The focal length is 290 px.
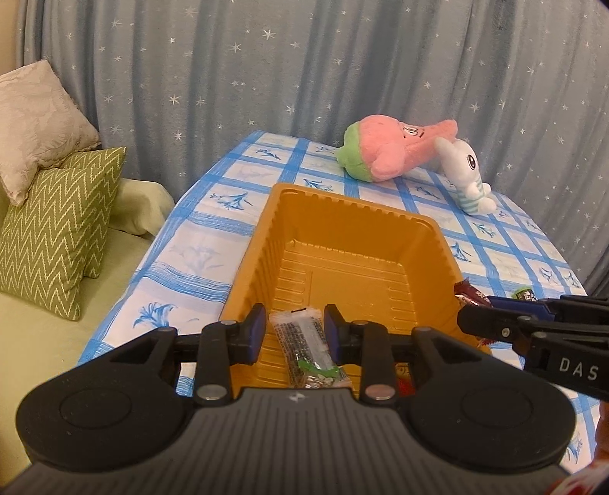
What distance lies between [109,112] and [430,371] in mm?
1055

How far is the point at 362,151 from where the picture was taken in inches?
19.71

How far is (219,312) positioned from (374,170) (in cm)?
35.0

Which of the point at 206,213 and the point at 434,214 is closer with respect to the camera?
the point at 206,213

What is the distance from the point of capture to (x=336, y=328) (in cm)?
10.8

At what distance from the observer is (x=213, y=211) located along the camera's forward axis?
0.380 metres

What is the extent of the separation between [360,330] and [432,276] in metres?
0.239

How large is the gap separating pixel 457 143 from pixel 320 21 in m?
0.453

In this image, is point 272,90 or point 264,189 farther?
point 272,90

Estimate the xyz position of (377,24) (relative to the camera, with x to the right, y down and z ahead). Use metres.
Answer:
(0.195, -0.577, 0.565)

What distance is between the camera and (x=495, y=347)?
10.95 inches

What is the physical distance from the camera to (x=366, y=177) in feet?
1.742

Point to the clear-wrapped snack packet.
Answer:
(308, 343)

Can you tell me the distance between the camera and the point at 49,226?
485 mm

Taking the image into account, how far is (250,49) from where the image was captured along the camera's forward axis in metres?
0.611

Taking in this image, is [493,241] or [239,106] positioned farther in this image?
[239,106]

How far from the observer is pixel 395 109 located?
71.0 centimetres

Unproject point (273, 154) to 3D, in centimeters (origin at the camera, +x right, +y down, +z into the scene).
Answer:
(-6.5, -19.4, 58.1)
